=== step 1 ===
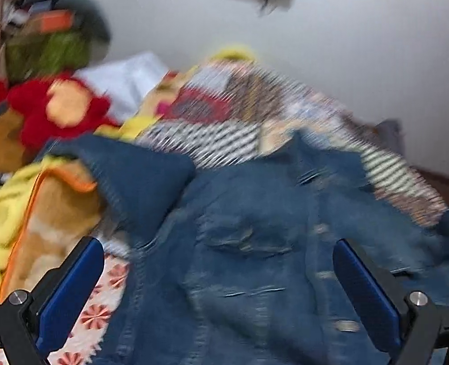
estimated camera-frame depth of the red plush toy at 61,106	55.9 cm
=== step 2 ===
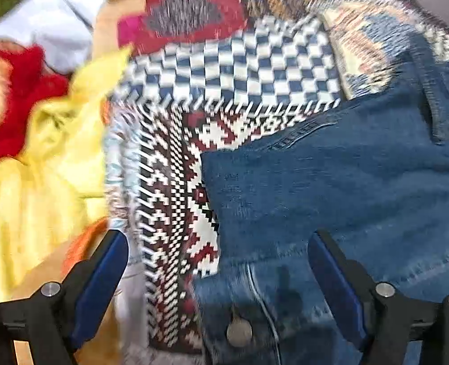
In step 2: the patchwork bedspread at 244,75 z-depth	26.3 cm
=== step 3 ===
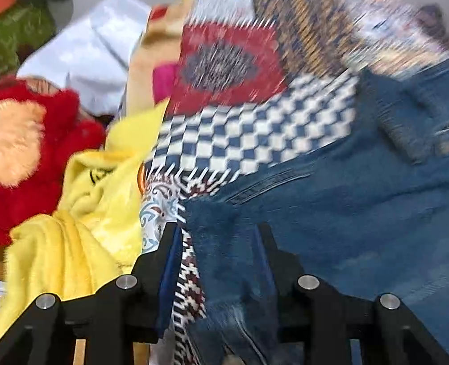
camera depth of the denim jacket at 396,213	20.7 cm
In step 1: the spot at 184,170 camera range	46.3 cm
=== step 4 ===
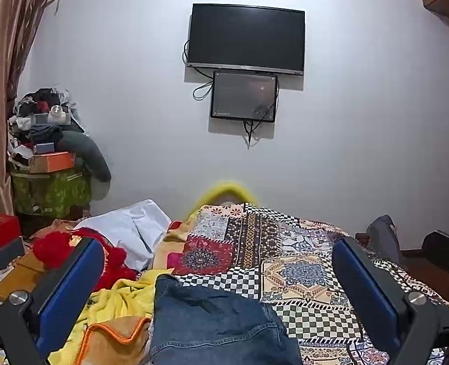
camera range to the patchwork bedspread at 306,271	67.9 cm
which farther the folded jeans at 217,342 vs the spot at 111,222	The spot at 111,222
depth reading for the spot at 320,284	62.5 cm
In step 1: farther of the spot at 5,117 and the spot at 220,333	The spot at 5,117
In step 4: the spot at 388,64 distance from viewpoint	156.9 cm
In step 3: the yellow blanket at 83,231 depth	23.7 cm
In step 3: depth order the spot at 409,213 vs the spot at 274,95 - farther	The spot at 274,95
